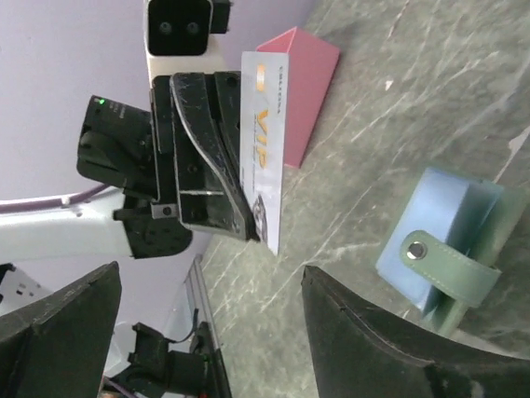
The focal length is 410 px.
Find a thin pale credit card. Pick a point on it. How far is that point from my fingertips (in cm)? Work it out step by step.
Where the fingertips would meet: pixel (209, 272), depth ~ 14.9 cm
Thin pale credit card: pixel (265, 65), depth ~ 17.2 cm
Forward = object depth - fingertip depth = 17.2 - 14.9 = 2.3 cm
Right of the fingertips ~ 2.3 cm
Down from the fingertips ~ -8.5 cm
Distance = sqrt(forward**2 + right**2 + down**2) = sqrt(2.3**2 + 2.3**2 + (-8.5)**2) = 9.1 cm
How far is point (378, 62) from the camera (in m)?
0.448
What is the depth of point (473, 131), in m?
0.305
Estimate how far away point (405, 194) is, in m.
0.353
